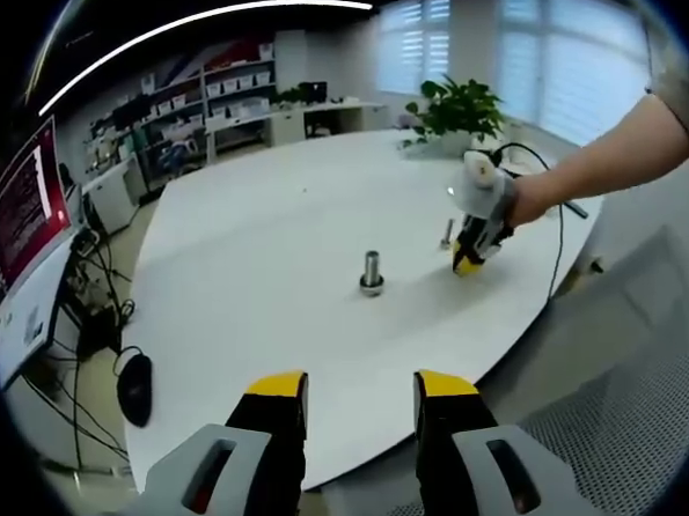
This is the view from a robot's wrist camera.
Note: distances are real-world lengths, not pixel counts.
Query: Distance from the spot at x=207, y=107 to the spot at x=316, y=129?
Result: roughly 2.5 m
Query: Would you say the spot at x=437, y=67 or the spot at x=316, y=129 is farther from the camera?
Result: the spot at x=316, y=129
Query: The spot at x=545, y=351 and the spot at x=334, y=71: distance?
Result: roughly 5.8 m
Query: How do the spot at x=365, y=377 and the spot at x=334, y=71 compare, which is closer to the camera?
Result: the spot at x=365, y=377
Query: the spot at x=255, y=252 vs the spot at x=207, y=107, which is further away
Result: the spot at x=207, y=107
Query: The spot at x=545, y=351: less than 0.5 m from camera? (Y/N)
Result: Y
